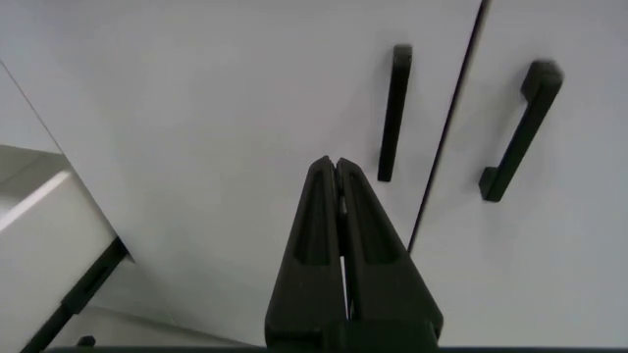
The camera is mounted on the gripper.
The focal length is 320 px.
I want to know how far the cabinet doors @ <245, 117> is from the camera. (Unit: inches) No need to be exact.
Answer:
11
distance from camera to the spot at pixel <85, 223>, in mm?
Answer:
411
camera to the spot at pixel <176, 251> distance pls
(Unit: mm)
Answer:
459
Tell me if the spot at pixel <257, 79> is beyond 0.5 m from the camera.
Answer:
No
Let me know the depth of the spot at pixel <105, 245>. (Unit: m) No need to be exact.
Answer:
0.44
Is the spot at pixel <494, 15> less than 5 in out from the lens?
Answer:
No
